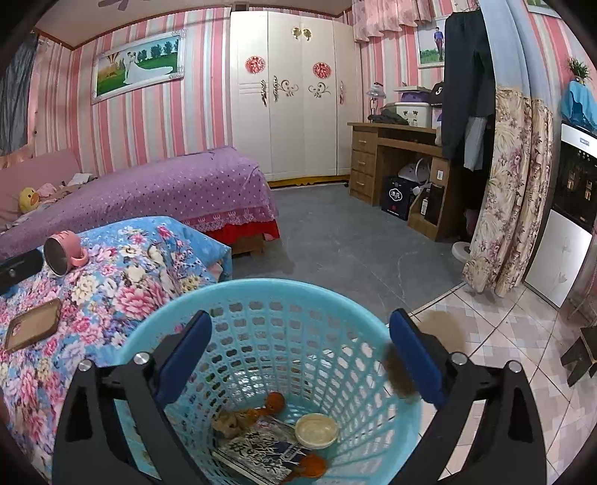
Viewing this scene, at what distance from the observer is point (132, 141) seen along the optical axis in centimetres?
207.4

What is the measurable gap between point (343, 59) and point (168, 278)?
9.524ft

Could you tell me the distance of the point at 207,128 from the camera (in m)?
2.411

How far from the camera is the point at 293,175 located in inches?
97.73

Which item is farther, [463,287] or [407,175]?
[407,175]

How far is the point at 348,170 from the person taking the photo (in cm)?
267.0

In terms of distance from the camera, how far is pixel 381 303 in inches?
35.35

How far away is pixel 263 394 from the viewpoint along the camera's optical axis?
310 millimetres

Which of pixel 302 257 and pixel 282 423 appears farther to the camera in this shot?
pixel 302 257

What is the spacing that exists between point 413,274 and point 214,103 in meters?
2.769

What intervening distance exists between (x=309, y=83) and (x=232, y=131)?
992mm

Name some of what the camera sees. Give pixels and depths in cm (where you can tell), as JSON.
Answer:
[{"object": "brown phone-like case", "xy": [33, 323]}, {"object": "light-blue plastic basket", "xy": [283, 295], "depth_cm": 24.3}, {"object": "crumpled brown paper", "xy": [230, 423], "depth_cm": 24.3}, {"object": "tipped pink mug", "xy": [64, 252]}, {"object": "cream paper cup", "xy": [316, 429], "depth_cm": 23.8}, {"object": "printed snack wrapper", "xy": [261, 453]}]

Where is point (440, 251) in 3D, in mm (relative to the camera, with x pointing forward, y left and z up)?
(1238, -883, -40)

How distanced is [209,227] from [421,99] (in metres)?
1.848

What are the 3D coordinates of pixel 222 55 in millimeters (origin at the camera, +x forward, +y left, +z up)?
(2002, 940, 2347)

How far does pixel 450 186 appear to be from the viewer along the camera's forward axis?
116.5 cm

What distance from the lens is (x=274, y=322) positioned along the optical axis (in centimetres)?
25.8
